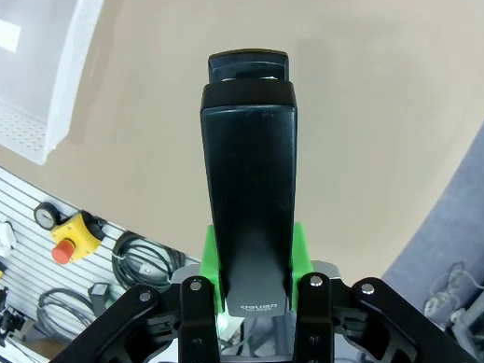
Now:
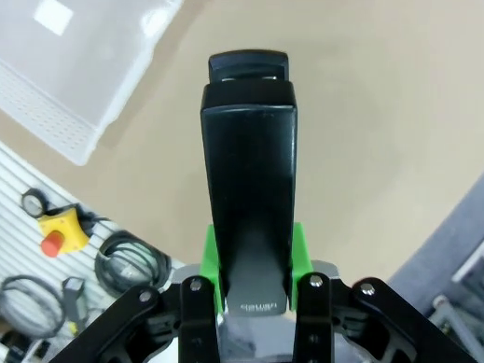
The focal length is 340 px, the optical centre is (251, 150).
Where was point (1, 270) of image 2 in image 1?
[35, 287]
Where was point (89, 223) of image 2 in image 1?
[97, 226]
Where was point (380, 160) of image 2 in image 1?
[361, 99]
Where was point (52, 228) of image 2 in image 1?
[62, 236]
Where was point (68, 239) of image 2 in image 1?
[78, 244]
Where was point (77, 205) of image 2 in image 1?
[84, 211]
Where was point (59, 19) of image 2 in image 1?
[11, 37]
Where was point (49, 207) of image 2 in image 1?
[61, 218]
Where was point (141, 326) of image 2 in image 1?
on the gripper
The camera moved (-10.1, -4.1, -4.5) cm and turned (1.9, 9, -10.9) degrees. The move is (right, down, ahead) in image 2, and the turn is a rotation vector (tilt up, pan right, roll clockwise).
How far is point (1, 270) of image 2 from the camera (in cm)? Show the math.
In image 1: (35, 287)
Lens distortion: too large to triangulate
Estimated depth: about 62.5 cm
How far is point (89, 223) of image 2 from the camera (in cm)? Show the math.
In image 1: (97, 226)
Lens distortion: too large to triangulate
Estimated depth: about 57.4 cm
